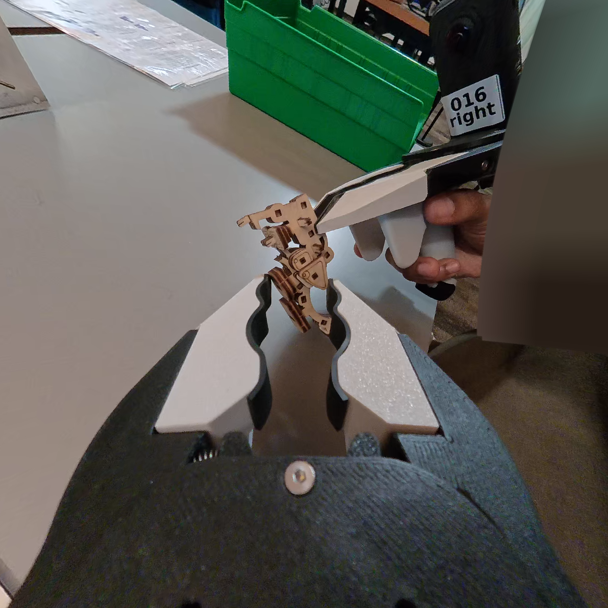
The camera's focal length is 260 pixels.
Q1. Distance of the grey table located at (114, 197) relative to the laminated sheet located at (131, 36) (centimetres)? Round it.
A1. about 37 cm

Q2. Estimate the true distance between the green bin located at (322, 85) and the spot at pixel (74, 175). Answer in centimetres. Round it.
A2. about 30 cm

Q3. Can you measure the spot at pixel (595, 539) to the spot at pixel (288, 437) (centimetres)? Round it.
A3. about 16 cm

Q4. Which is nearest the camera out of the laminated sheet located at (131, 36) and the grey table located at (114, 197)?
A4. the grey table

